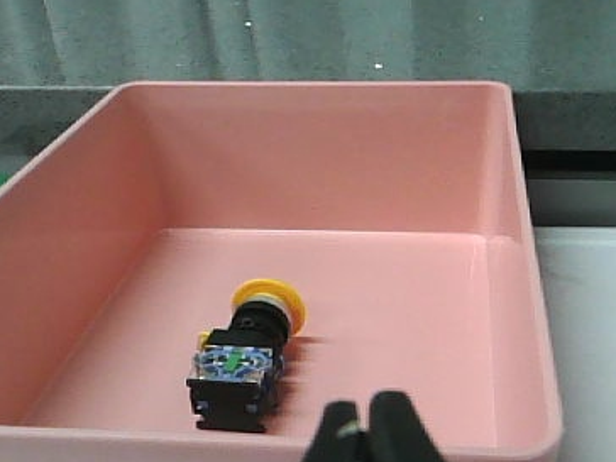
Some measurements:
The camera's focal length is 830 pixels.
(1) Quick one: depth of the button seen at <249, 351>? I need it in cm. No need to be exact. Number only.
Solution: 38
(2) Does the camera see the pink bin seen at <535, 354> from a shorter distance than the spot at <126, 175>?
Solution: Yep
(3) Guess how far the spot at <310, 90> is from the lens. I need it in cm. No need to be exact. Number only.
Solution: 50
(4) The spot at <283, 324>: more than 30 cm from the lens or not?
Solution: Yep
